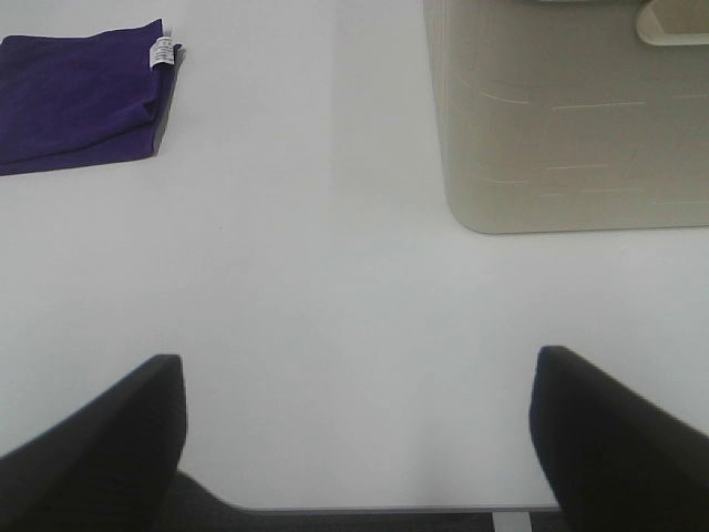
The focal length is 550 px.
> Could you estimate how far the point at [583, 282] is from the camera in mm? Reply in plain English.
The point at [583, 282] appears at a camera distance of 381 millimetres.
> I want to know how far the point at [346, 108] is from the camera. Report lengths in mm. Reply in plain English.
The point at [346, 108] appears at a camera distance of 491 millimetres.
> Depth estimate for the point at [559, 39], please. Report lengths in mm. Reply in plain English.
From where the picture was taken, the point at [559, 39] is about 256 millimetres away.
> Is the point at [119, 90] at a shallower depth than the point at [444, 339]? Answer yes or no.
no
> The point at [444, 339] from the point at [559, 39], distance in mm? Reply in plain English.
Measured in 3D, the distance from the point at [444, 339] to the point at [559, 39] is 191 millimetres.
